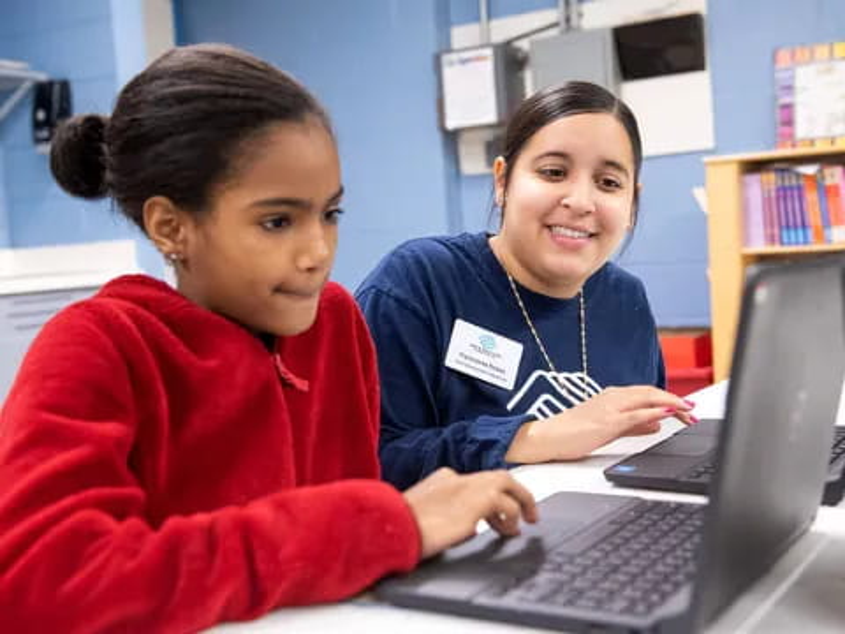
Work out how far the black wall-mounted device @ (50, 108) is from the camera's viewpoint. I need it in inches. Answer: 149.1
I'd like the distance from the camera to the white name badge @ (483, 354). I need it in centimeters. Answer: 171.4
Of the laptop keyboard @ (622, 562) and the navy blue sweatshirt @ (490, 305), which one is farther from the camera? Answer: navy blue sweatshirt
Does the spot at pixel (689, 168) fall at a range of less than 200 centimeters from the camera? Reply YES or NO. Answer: NO
